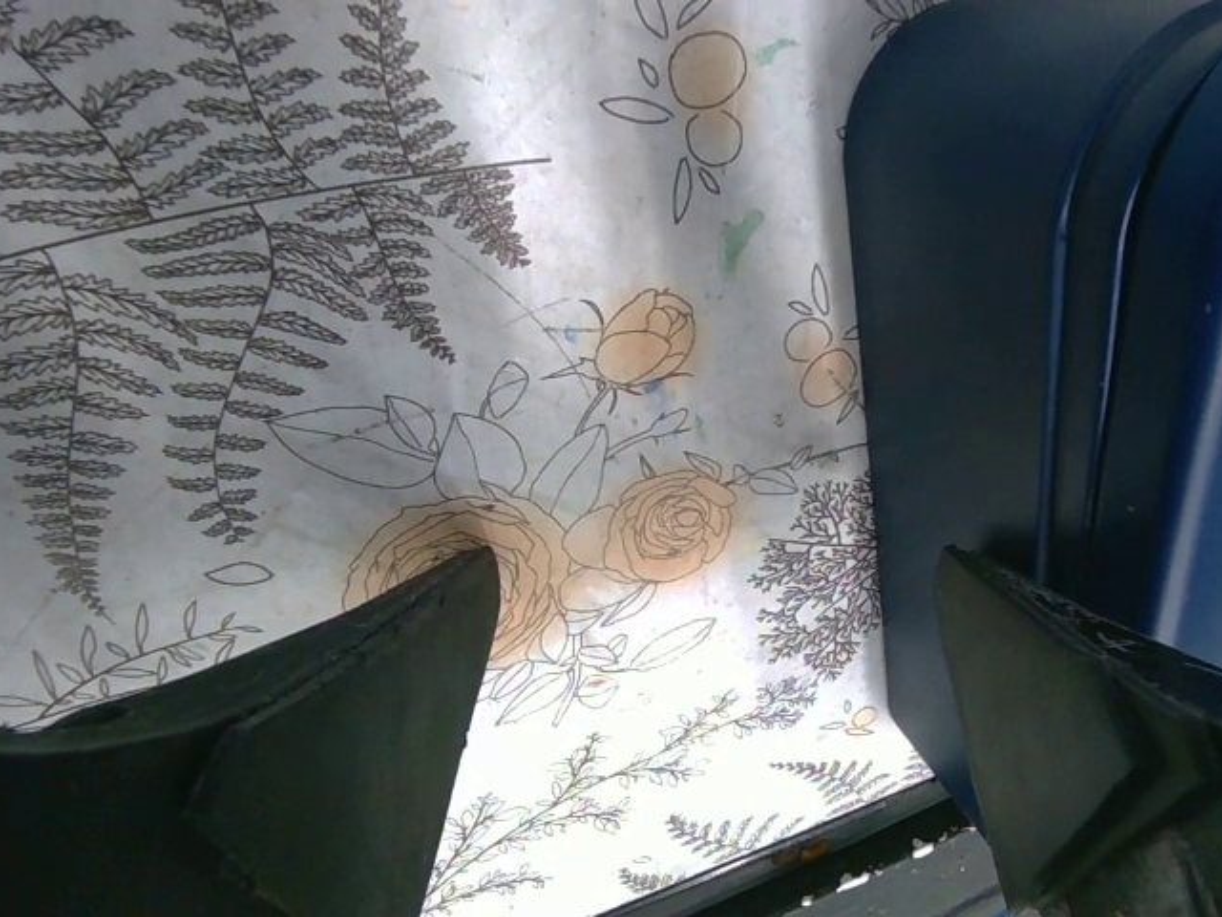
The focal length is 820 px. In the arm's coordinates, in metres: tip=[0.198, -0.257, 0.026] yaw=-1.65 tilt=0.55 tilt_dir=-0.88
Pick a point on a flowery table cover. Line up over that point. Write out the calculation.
Flowery table cover: pixel (386, 268)
Going straight down, the gripper lands at: (682, 520)
Error right in the picture: about -0.046 m
Error up in the picture: about 0.056 m
Picture right, in the arm's axes = (cos(yaw), sin(yaw)) = (cos(-1.65), sin(-1.65)) = (-0.079, -0.997)
Picture up, in the arm's axes = (-sin(yaw), cos(yaw)) = (0.997, -0.079)
Move = error right * picture right + error up * picture up = -0.046 * (-0.079, -0.997) + 0.056 * (0.997, -0.079) = (0.059, 0.041) m
New position = tip + move = (0.198, -0.257) + (0.059, 0.041) = (0.257, -0.216) m
Distance to move = sqrt(0.059^2 + 0.041^2) = 0.072 m
Already lined up (within 0.02 m)? 0.072 >= 0.02, so no
